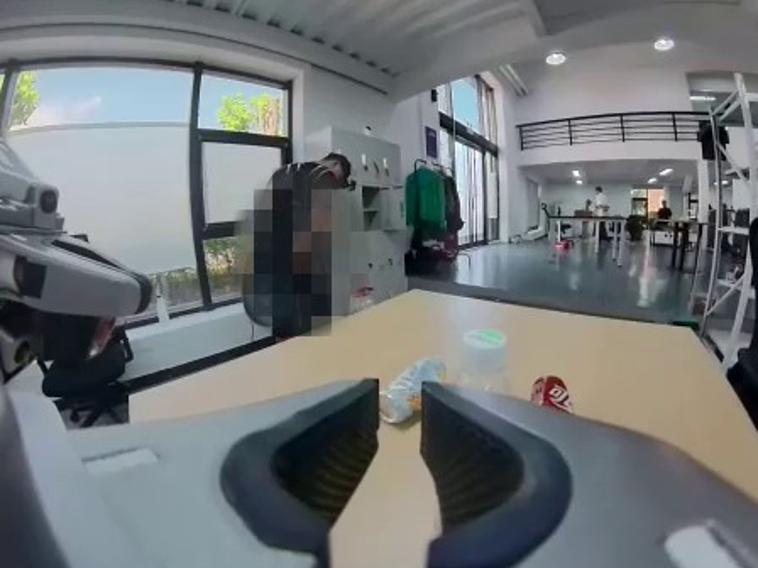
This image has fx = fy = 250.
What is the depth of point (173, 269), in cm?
178.8
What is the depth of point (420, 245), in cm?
336.6
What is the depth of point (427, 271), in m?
3.30
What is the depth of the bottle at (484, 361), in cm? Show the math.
True span: about 3.1 cm
Opposite edges: (461, 361), (505, 361)
Span in pixels = 505 - 461 = 44 px
Distance from the camera = focal length * true span / span in pixels = 250 * 3.1 / 44 = 17.6 cm
